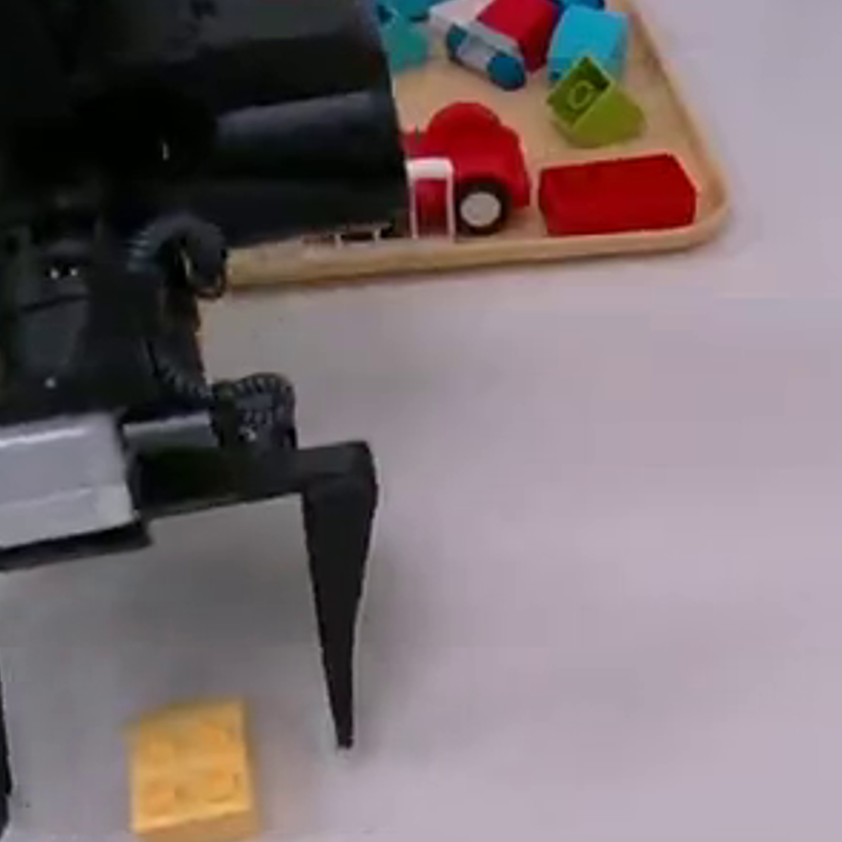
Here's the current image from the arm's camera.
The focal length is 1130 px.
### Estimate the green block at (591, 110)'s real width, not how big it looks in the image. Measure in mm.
40 millimeters

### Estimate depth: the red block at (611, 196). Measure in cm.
48.9 centimeters

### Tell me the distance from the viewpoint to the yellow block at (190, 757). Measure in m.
0.317 meters

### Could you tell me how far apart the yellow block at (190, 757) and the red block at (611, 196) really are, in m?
0.302 meters

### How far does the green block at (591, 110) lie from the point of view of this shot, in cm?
53.4 centimeters

